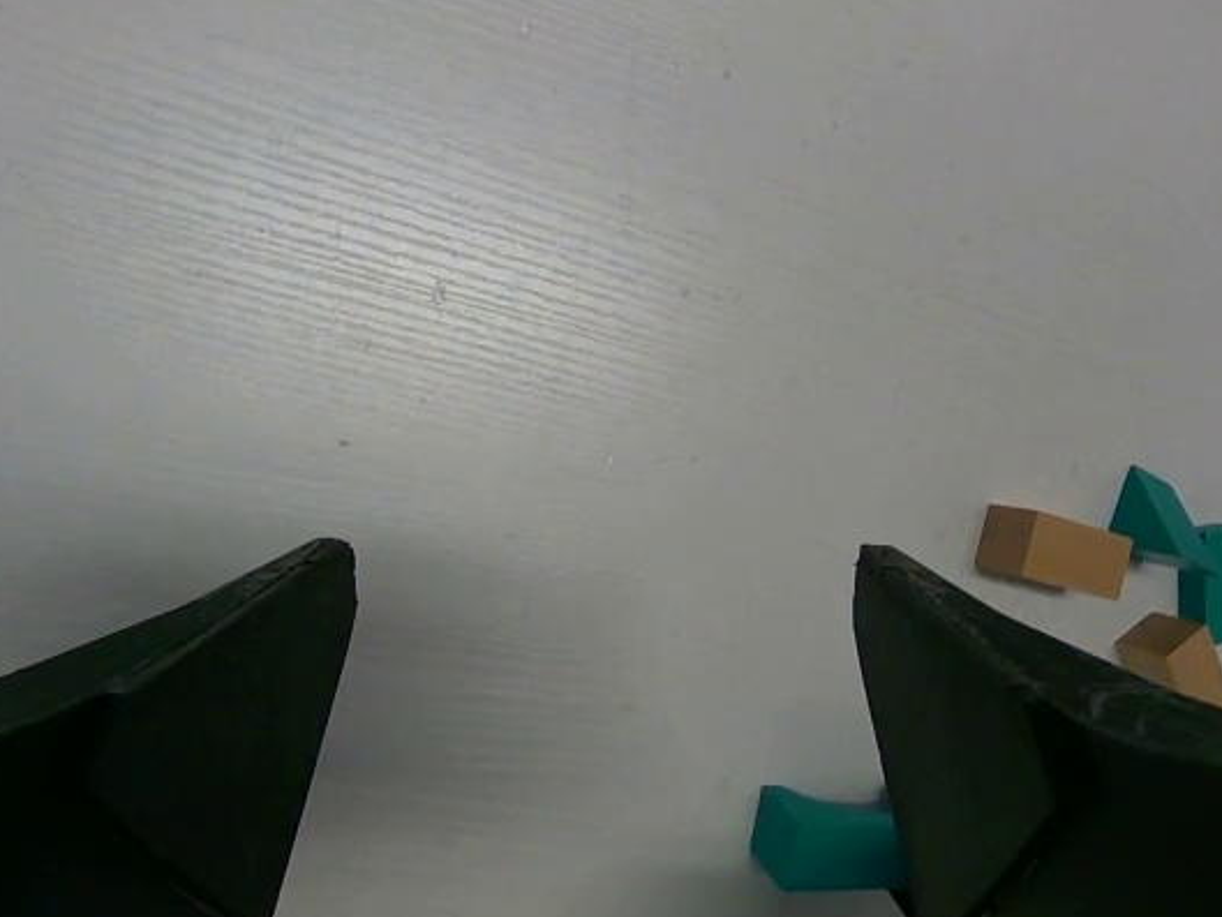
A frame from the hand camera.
Prompt: Quick check: is the tan-brown block at [1036, 546] narrow enough for fingers that open to 0.5 inches?
Response: no

Prompt: In terms of the image's left and right, which way does the tan-brown block at [1036, 546] go to reach the teal block at [811, 844]?
Response: left

Prompt: When the teal block at [811, 844] is moved to the tan-brown block at [1036, 546], is the motion up or down in the image?
Response: up

